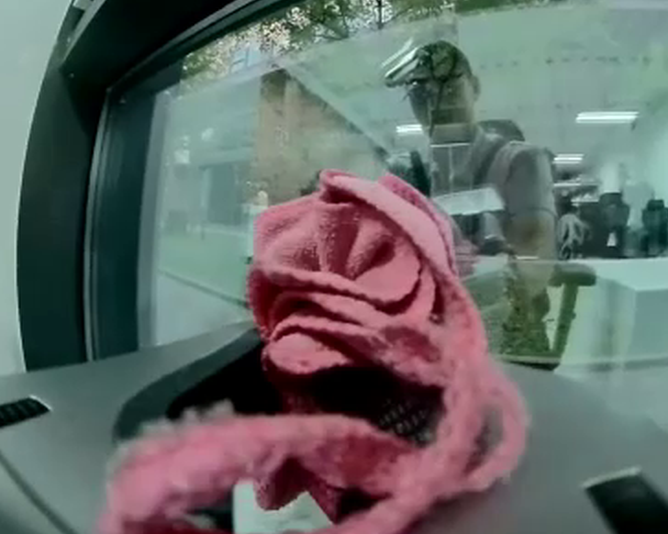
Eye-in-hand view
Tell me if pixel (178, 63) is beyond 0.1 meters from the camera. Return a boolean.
true
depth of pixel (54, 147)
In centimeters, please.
24.4 centimeters
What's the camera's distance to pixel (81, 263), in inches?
12.5 inches
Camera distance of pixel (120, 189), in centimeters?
34.0 centimeters
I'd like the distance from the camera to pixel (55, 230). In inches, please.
10.9 inches
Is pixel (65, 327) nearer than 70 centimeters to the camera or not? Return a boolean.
true
